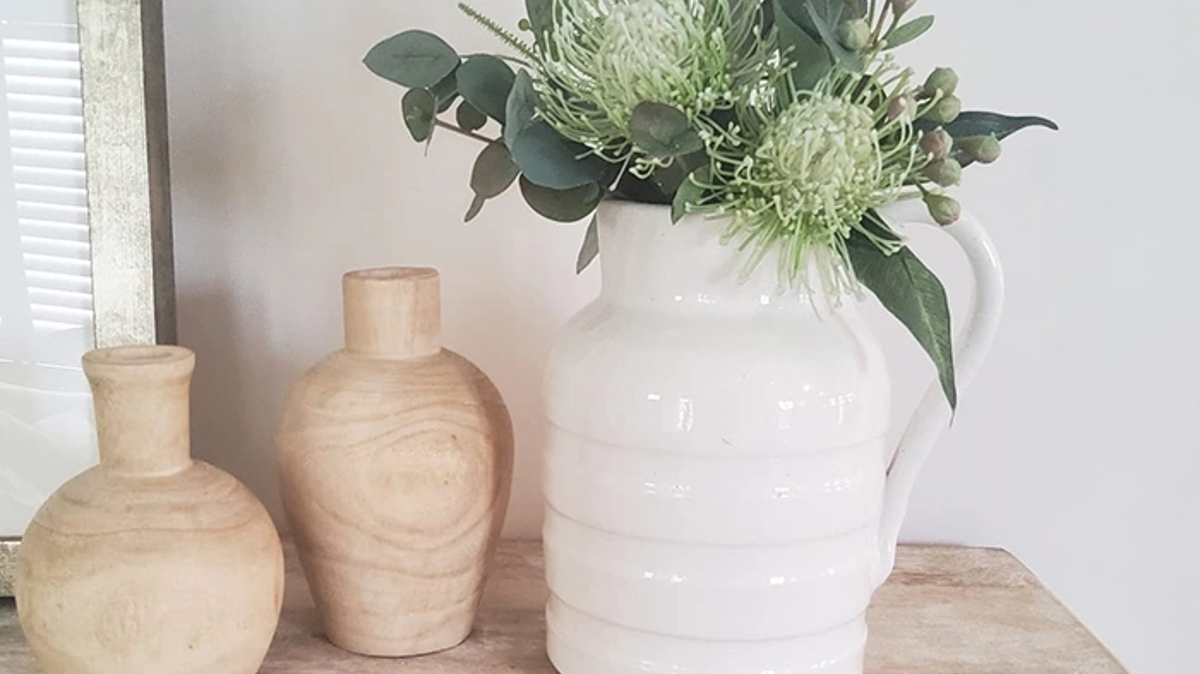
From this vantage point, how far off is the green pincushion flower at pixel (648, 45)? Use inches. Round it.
~31 inches.
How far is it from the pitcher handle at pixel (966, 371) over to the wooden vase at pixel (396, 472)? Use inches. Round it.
~11 inches.
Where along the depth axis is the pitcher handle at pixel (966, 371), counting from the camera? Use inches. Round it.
~34 inches.
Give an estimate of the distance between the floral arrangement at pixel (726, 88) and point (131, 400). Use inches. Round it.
~12 inches.
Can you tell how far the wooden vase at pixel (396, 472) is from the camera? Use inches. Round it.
~36 inches.
